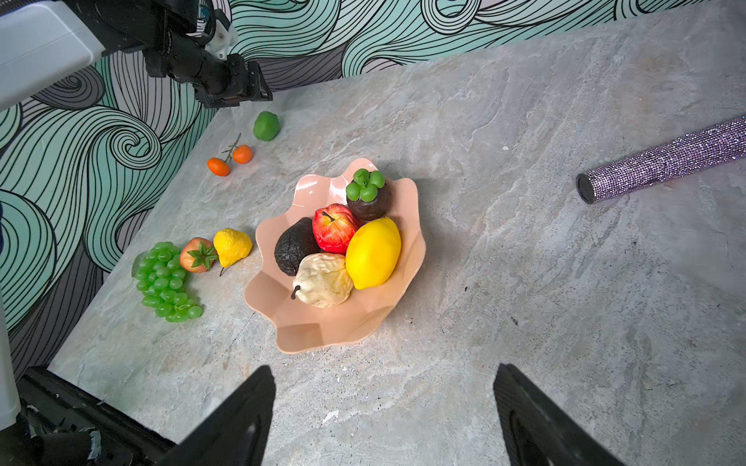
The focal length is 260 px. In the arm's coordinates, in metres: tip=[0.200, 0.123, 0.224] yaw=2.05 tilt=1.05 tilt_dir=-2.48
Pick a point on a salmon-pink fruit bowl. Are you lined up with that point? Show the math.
Salmon-pink fruit bowl: at (315, 332)
Where the gripper would land, going straight down: (446, 393)
Error right in the image ≈ -0.140 m
Error up in the image ≈ 0.059 m
Image right, in the arm's axes = (cos(yaw), sin(yaw)) = (cos(2.05), sin(2.05)) = (-0.461, 0.887)
Image up, in the arm's axes = (-sin(yaw), cos(yaw)) = (-0.887, -0.461)
Move = error right × image right + error up × image up = -0.140 × (-0.461, 0.887) + 0.059 × (-0.887, -0.461) = (0.012, -0.151) m
New position = tip + move = (0.200, 0.123) + (0.012, -0.151) = (0.212, -0.028) m
Distance to move = √(0.012² + (-0.151)²) = 0.151 m
Lined up (within 0.02 m)? 0.151 ≥ 0.02, so no
